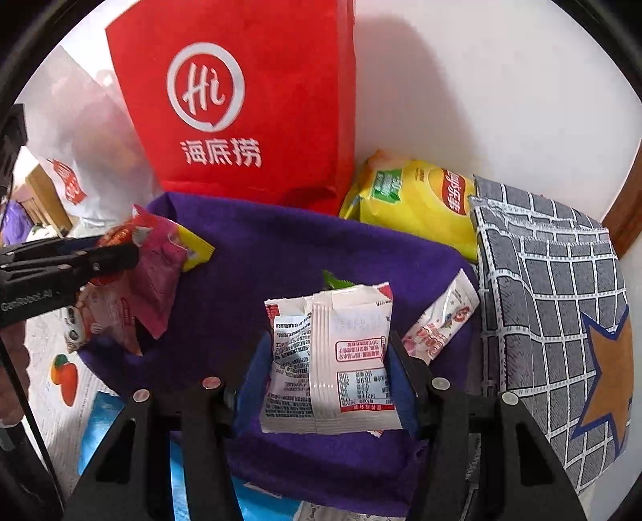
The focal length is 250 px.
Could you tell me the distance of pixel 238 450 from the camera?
132 millimetres

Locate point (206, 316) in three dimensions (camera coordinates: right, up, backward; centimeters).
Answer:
(-10.4, -3.8, -19.4)

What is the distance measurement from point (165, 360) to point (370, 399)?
0.175 m

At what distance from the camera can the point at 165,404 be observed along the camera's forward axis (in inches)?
2.46

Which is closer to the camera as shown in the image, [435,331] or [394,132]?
[435,331]

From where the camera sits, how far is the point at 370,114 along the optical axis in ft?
0.793

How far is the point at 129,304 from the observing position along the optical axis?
155 mm

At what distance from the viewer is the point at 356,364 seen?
105 mm

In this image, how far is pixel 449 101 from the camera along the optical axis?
0.202 meters

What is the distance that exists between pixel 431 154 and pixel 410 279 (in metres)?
0.174

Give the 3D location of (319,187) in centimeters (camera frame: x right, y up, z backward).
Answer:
(-0.6, 7.2, -20.0)

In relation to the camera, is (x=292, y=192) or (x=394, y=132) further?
(x=394, y=132)

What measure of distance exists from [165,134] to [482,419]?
30.9cm

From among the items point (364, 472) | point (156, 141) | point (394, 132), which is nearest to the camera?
point (364, 472)

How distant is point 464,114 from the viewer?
0.207m

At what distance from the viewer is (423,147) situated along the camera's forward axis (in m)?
0.258

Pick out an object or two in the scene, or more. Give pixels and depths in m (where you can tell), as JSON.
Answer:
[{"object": "yellow chip bag", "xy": [413, 200], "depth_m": 0.215}, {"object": "red paper bag", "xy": [249, 100], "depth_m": 0.144}, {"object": "white packet", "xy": [333, 361], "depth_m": 0.107}, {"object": "small white-and-red sachet", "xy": [441, 321], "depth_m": 0.144}, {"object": "grey checked pouch", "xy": [550, 289]}]

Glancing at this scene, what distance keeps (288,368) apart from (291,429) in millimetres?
30
